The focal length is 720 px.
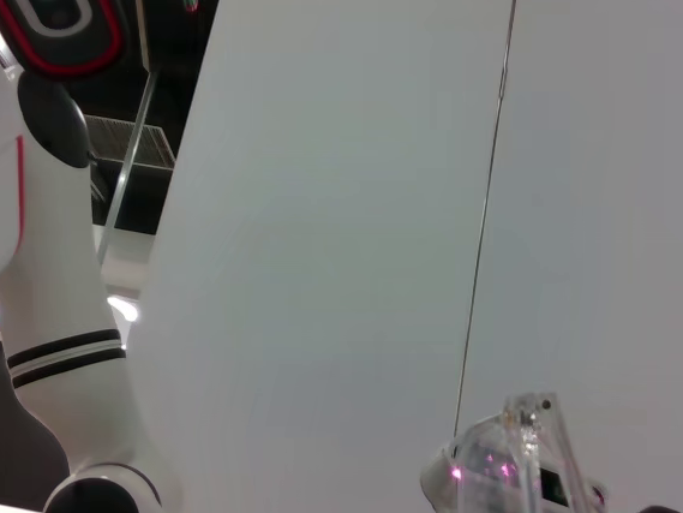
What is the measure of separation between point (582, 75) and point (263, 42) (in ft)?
1.27

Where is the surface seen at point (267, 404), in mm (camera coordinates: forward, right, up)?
(776, -79, -158)

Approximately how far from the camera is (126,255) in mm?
3713

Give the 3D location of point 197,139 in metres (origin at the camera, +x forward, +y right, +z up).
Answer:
(0.865, -0.170, 0.138)

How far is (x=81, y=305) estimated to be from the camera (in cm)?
43.9

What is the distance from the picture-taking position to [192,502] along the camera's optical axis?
0.74m

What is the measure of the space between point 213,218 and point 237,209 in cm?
2.9

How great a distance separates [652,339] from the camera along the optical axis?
791mm

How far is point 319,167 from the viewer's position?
2.796 feet

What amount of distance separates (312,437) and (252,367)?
10.0 centimetres

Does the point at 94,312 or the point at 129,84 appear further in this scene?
the point at 129,84

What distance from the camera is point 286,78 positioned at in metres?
0.88

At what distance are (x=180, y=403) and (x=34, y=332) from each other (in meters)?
0.37

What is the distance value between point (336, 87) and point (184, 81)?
2811 mm

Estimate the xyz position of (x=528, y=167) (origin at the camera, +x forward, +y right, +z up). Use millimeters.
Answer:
(848, 218, 103)

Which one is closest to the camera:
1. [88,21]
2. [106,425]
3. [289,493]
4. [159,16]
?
[88,21]

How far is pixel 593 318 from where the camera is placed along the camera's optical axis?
0.80 meters

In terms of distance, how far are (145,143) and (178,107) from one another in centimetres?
26.9

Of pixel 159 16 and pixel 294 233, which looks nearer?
pixel 294 233

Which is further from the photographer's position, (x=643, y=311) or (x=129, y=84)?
(x=129, y=84)

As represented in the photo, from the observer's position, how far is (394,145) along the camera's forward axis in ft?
2.81

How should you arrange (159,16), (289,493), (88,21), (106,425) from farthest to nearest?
(159,16)
(289,493)
(106,425)
(88,21)

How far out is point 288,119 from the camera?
0.87m
